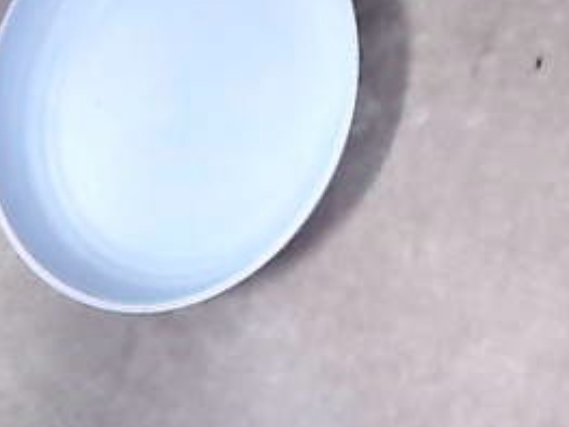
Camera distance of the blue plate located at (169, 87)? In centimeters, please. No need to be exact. roughly 48 cm
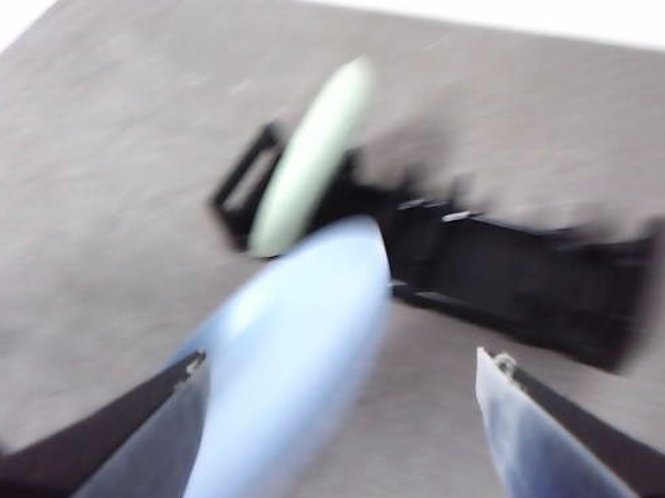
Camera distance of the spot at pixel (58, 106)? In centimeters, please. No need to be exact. roughly 84 cm
